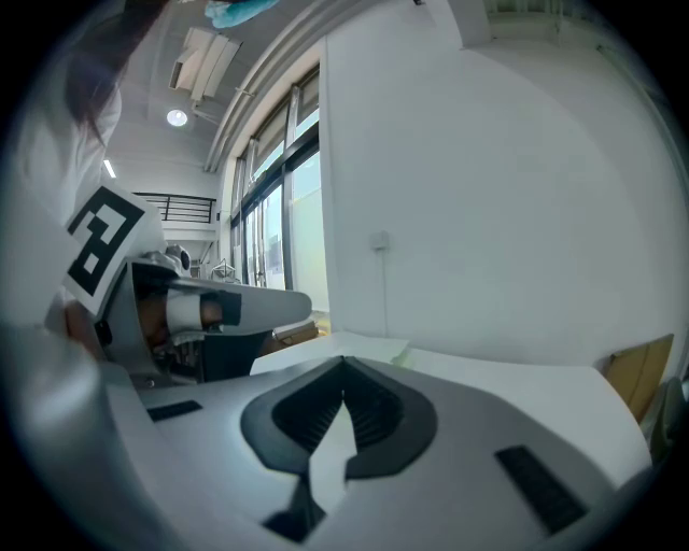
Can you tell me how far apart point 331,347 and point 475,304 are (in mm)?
656

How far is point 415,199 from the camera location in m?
0.664

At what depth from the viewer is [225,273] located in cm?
255.5

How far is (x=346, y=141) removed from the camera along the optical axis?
0.881 meters

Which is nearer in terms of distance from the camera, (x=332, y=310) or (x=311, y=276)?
(x=332, y=310)

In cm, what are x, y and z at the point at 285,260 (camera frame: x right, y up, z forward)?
(-72.6, 17.2, 184.2)

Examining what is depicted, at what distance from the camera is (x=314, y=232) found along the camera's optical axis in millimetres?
1604

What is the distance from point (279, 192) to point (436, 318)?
237.0 centimetres

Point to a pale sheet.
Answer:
[360, 347]

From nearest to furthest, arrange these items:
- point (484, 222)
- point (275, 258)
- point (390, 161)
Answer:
point (484, 222), point (390, 161), point (275, 258)

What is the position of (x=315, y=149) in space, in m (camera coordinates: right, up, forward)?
(-0.358, 1.446, 1.559)

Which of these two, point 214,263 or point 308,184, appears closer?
point 308,184

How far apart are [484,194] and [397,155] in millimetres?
455

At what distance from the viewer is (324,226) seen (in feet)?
3.291

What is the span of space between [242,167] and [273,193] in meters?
2.783

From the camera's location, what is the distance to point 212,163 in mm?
3675

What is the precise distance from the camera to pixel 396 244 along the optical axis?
0.739m

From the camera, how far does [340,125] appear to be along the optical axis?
0.900m
